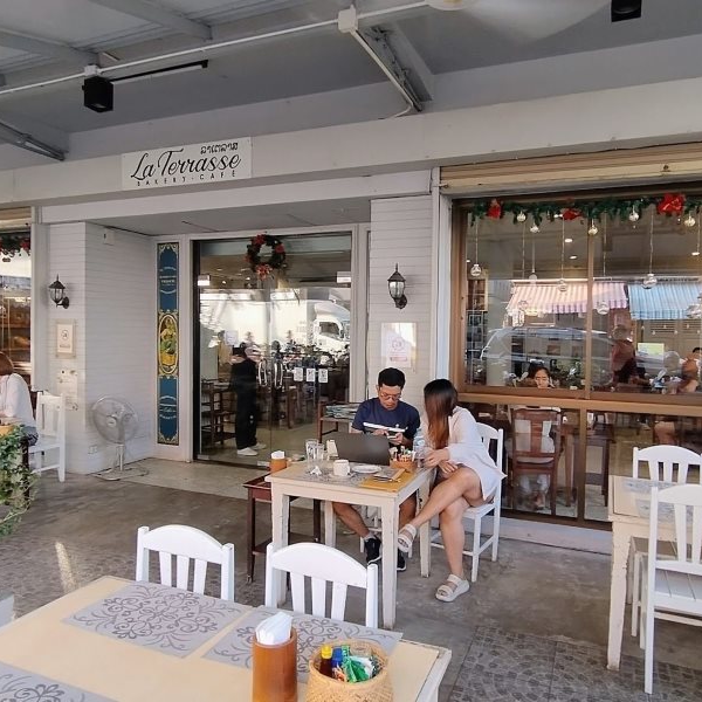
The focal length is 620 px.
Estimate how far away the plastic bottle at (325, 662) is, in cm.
143.0
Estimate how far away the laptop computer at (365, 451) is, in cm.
397.1
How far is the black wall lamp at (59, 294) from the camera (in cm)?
679.9
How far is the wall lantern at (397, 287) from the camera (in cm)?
513.3
